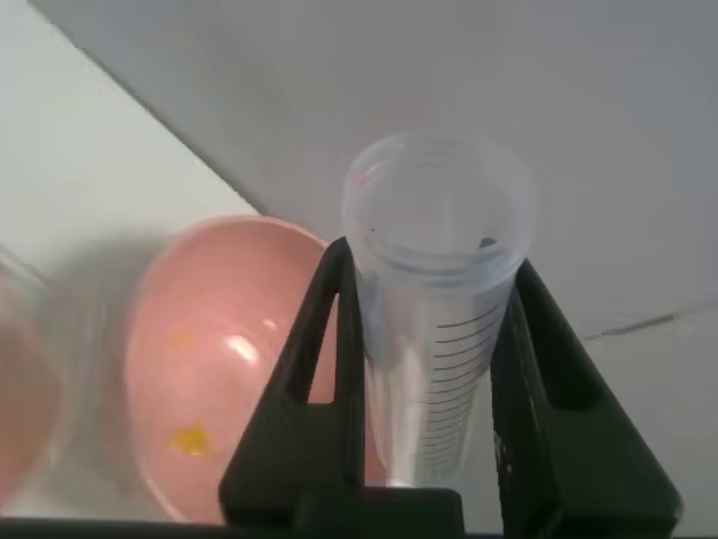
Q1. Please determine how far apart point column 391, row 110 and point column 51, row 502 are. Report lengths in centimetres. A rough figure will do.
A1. 24 cm

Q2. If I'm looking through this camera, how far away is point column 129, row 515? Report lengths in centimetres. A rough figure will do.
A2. 22 cm

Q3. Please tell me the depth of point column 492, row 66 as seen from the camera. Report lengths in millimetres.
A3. 230 mm

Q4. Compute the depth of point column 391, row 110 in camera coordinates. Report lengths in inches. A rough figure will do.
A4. 10 in

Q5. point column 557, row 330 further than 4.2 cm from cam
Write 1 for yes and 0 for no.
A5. 1

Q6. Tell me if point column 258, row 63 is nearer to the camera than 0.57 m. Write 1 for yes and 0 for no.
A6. 1

